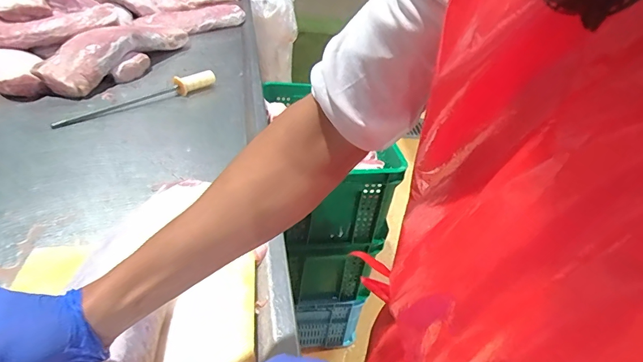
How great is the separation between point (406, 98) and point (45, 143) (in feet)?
2.679

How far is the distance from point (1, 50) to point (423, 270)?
1249mm

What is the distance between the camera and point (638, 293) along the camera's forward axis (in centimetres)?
10.7

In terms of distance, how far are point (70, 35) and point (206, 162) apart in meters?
0.627

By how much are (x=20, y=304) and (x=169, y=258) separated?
112 millimetres

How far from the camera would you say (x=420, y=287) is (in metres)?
0.251

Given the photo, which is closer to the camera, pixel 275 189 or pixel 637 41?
pixel 637 41

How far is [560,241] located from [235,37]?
155.0 cm

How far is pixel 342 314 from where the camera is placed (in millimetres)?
1341

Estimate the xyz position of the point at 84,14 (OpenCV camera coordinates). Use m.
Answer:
(-0.678, -0.477, 1.163)

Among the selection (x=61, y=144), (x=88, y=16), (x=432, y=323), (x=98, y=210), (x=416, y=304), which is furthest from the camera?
(x=88, y=16)

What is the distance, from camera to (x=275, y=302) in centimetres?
52.5

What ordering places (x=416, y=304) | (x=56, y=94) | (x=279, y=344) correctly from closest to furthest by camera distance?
(x=416, y=304), (x=279, y=344), (x=56, y=94)

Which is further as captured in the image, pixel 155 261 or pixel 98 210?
pixel 98 210

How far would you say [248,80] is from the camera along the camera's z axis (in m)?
1.168

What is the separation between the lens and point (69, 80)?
3.223 feet

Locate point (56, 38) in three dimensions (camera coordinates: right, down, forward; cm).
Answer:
(-72.9, -39.2, 112.0)

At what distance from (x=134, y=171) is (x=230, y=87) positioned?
439 millimetres

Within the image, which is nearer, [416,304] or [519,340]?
[519,340]

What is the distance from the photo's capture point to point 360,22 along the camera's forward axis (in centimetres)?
31.1

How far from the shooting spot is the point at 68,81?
98.4cm

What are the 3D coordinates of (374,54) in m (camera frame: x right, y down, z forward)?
(0.039, -0.093, 0.297)

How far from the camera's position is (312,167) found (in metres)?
0.353
